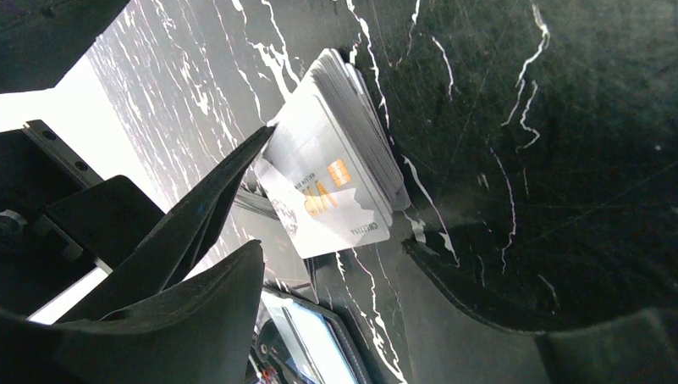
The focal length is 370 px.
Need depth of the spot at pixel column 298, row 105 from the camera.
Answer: about 13.4 centimetres
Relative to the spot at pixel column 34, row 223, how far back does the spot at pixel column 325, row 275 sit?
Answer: about 8.0 centimetres
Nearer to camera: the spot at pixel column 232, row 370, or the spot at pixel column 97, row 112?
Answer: the spot at pixel column 232, row 370
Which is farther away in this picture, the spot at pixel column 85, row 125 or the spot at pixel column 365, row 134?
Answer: the spot at pixel column 85, row 125
